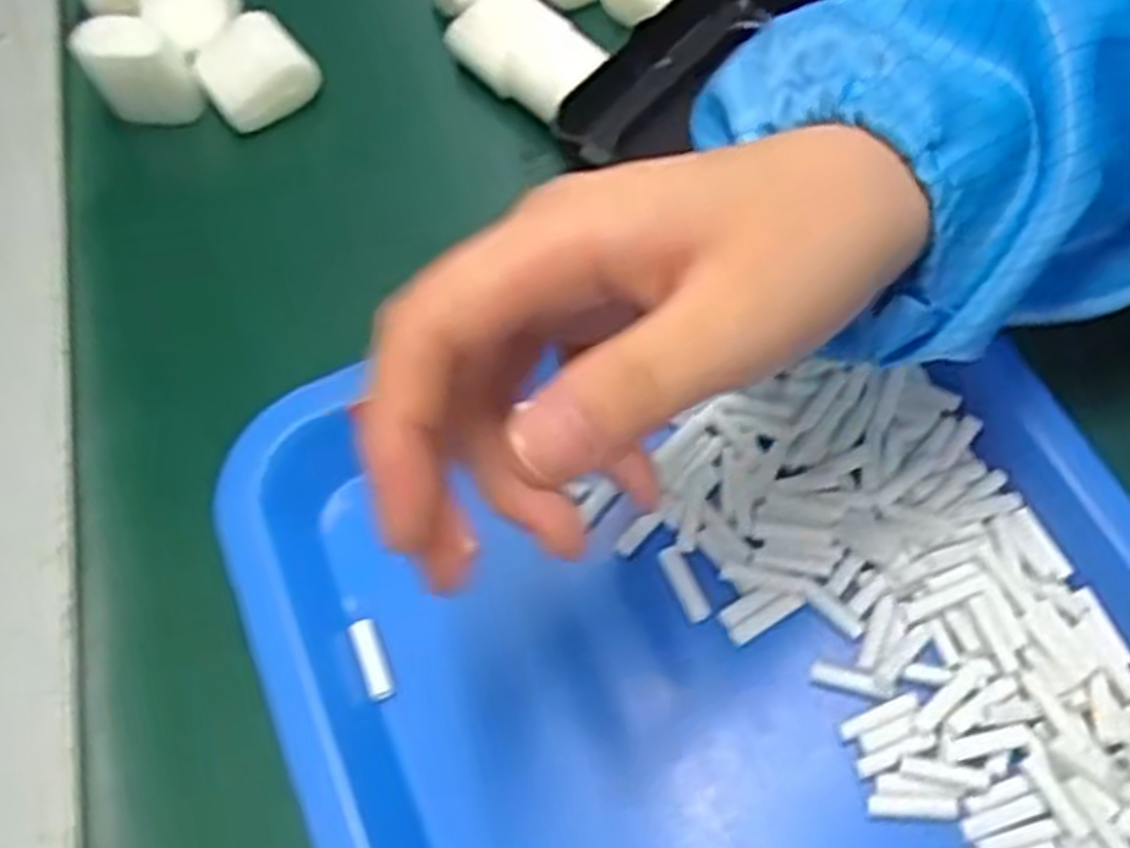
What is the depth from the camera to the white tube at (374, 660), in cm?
31.4
